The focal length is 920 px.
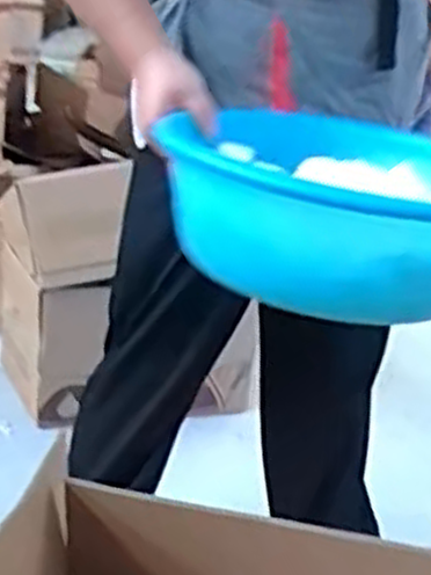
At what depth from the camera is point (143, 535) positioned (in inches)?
36.65

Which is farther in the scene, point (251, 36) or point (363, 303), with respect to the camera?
point (251, 36)

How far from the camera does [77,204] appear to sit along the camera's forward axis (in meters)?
1.763

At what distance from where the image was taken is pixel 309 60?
3.455 ft

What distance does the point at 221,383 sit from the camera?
6.700ft

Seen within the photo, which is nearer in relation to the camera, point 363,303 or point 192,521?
point 363,303

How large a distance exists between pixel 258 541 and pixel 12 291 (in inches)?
58.52

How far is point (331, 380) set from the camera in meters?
1.342

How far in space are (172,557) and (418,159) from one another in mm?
490

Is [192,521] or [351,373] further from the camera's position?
[351,373]

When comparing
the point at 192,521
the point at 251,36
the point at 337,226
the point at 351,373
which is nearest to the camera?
the point at 337,226

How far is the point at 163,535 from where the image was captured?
0.927 m

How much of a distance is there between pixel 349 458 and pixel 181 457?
2.480 feet

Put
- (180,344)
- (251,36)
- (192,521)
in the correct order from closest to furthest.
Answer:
(192,521), (251,36), (180,344)

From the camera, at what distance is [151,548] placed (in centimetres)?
93.7

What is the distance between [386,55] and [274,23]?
0.148 meters

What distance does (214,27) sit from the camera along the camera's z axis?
1.069 metres

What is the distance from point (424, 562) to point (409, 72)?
0.571 meters

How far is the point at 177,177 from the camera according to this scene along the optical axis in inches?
35.99

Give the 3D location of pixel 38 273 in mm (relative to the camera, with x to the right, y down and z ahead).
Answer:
(-353, -29, 1822)

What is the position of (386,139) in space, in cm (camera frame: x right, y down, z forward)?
(18.0, -15.4, 103.1)

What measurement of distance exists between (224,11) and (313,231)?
369mm

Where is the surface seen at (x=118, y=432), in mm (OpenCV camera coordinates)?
(-134, 201, 1252)
